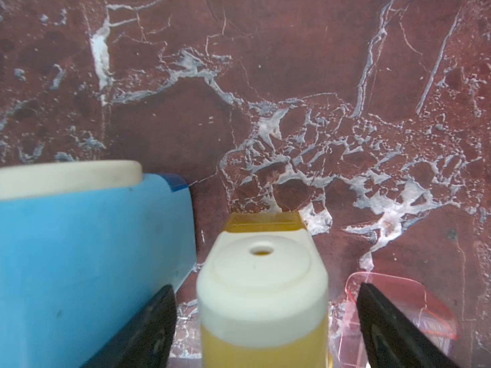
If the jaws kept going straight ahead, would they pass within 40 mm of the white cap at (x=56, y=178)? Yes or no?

no

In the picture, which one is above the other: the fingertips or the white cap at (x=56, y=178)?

the white cap at (x=56, y=178)

